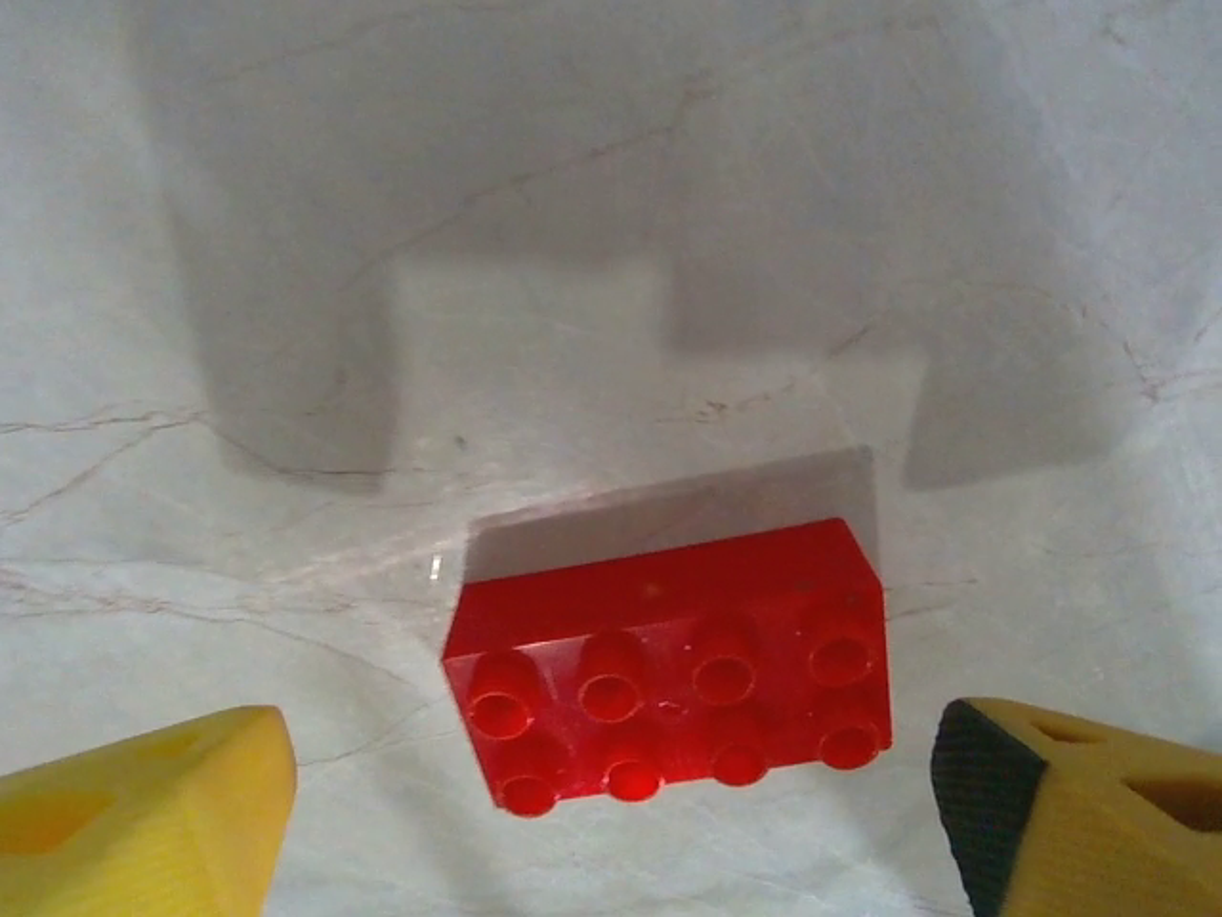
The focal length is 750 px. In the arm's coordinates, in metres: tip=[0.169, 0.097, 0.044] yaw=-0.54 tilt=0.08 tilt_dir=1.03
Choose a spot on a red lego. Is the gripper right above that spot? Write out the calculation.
Red lego: pixel (722, 660)
Spot straight below the gripper: (613, 674)
Error right in the image ~ 0.016 m
Error up in the image ~ 0.000 m
Image right, in the arm's axes = (cos(yaw), sin(yaw)) = (cos(-0.54), sin(-0.54)) = (0.858, -0.514)
Image up, in the arm's axes = (-sin(yaw), cos(yaw)) = (0.514, 0.858)
Move = error right * image right + error up * image up = 0.016 * (0.858, -0.514) + 0.000 * (0.514, 0.858) = (0.014, -0.008) m
New position = tip + move = (0.169, 0.097) + (0.014, -0.008) = (0.183, 0.089) m
Length of the move = sqrt(0.014**2 + (-0.008)**2) = 0.016 m
Lined up (within 0.02 m)? 0.016 < 0.02, so yes
